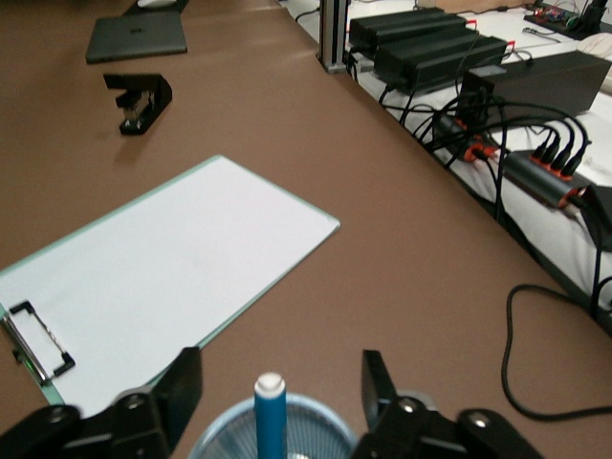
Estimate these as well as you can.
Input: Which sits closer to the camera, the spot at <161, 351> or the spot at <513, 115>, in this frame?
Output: The spot at <161, 351>.
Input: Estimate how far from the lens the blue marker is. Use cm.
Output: 17.6 centimetres.
